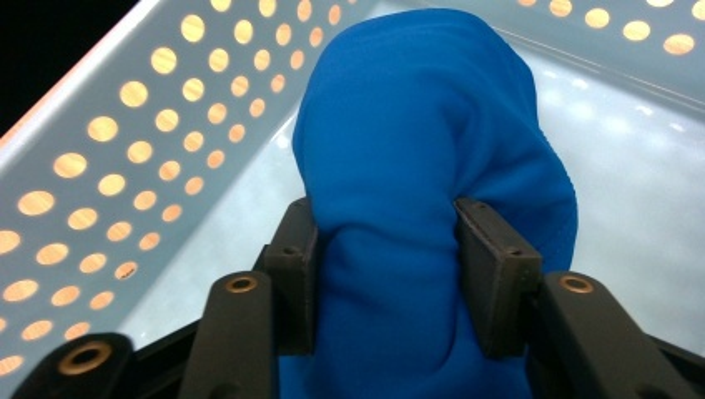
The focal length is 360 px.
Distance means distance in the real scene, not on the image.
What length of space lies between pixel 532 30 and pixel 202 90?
0.15 metres

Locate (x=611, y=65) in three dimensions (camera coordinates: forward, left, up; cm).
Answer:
(15.5, -11.2, 5.8)

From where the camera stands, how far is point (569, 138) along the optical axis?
0.503 ft

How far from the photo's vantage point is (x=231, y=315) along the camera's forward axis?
6.0 centimetres

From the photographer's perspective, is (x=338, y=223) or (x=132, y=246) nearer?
(x=338, y=223)

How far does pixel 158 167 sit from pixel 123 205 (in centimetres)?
1.9

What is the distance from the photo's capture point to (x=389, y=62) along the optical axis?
8.9 centimetres

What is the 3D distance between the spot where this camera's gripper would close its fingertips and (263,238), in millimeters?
73

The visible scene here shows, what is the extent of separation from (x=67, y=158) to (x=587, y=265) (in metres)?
0.18

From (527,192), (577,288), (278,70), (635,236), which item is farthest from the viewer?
(278,70)

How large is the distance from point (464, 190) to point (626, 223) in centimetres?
9.1

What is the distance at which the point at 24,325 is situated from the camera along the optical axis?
0.13 metres

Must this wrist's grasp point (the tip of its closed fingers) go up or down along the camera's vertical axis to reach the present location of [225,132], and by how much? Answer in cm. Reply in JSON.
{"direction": "up", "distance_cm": 3.6}

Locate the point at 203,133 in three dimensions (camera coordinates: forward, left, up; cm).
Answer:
(14.8, 6.1, 2.7)

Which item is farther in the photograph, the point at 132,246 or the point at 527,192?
the point at 132,246

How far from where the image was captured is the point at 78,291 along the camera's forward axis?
0.451 feet

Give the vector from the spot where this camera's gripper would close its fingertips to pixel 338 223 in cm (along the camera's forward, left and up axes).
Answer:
(-3.3, 1.2, 0.1)

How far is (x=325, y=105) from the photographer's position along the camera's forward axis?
0.291 feet

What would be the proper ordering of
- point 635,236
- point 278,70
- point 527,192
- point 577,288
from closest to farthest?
point 577,288 → point 527,192 → point 635,236 → point 278,70

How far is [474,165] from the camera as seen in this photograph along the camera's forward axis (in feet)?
0.29

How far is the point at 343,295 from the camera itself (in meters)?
0.08

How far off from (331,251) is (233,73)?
0.10 meters

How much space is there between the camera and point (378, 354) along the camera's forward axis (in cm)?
7.3

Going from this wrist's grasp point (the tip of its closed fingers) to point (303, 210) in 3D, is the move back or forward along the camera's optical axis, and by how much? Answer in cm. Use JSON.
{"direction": "back", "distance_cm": 2.1}

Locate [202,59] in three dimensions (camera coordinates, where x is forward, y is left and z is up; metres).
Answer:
(0.132, 0.055, 0.051)

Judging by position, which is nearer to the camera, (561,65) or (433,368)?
(433,368)
